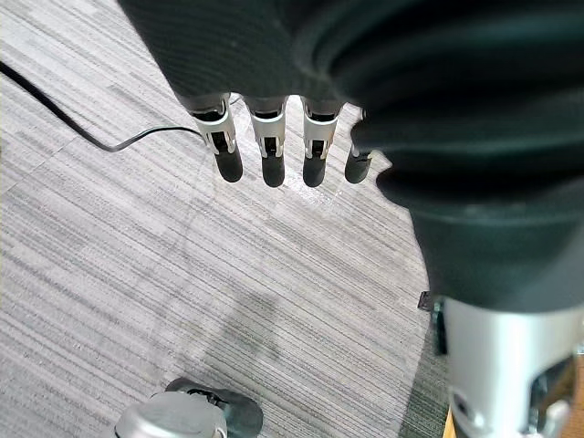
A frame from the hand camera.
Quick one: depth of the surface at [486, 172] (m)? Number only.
0.047
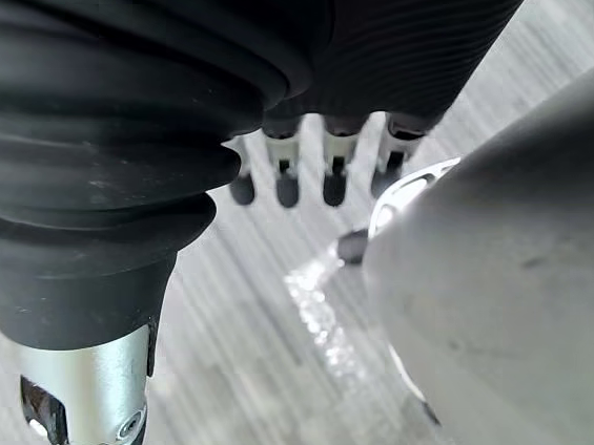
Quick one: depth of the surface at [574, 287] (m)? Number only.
0.067
